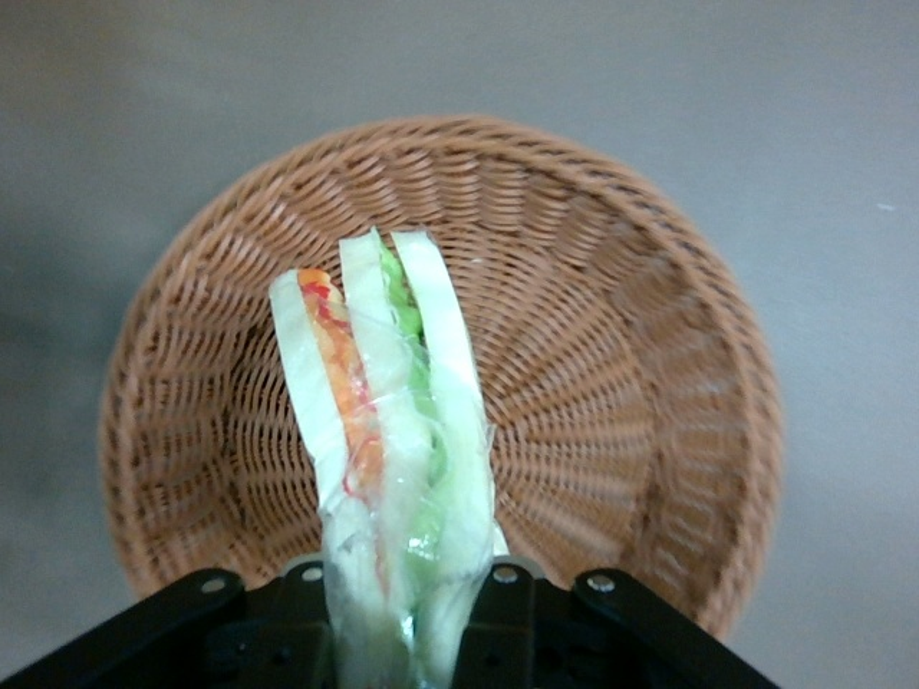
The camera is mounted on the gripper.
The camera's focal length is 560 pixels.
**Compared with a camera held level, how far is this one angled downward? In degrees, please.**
85

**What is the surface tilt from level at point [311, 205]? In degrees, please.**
60

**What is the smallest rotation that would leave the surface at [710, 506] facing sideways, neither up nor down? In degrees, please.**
28

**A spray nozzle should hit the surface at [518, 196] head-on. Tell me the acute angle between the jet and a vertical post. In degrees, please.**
62

